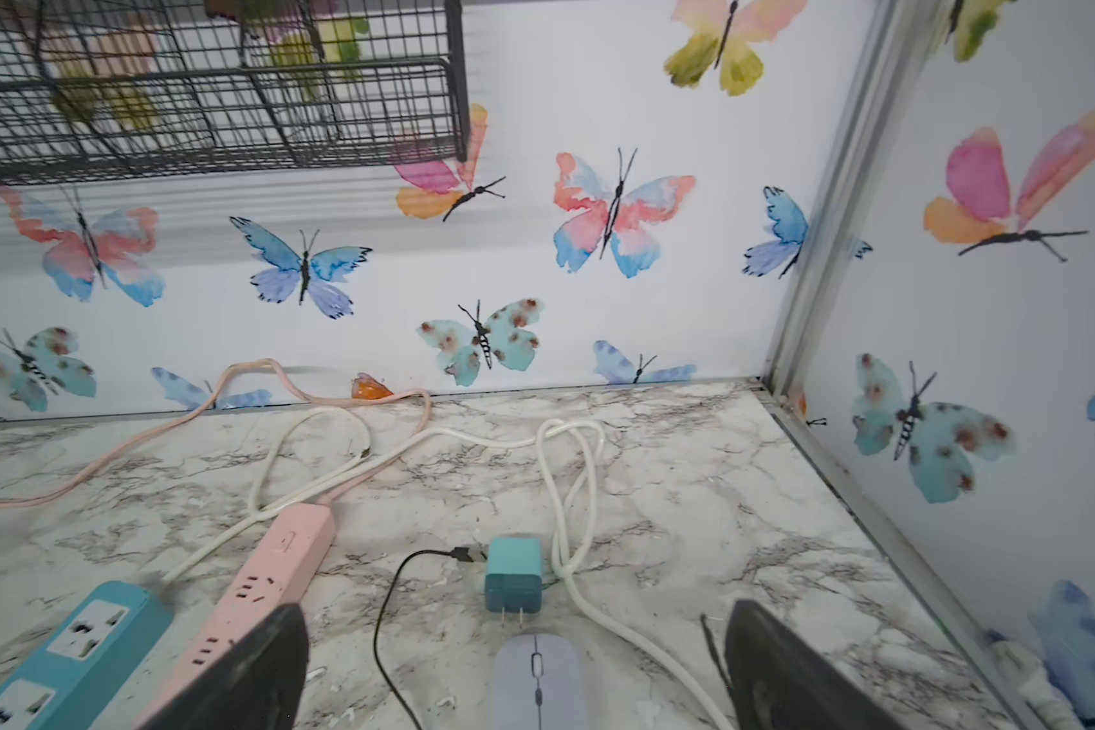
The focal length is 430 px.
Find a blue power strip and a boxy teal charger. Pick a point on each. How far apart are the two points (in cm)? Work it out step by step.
Blue power strip: pixel (40, 711), depth ≈ 25.0 cm
Boxy teal charger: pixel (512, 574), depth ≈ 31.3 cm
Offset across the image ≈ 27.9 cm
Depth offset = 31.3 - 25.0 = 6.3 cm
Total distance = √(offset across the image² + depth offset²) = √(27.9² + 6.3²) = 28.6 cm
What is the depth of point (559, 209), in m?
0.452
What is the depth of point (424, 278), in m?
0.483
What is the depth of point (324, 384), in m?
0.543
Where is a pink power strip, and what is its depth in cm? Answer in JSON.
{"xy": [272, 580], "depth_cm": 31.5}
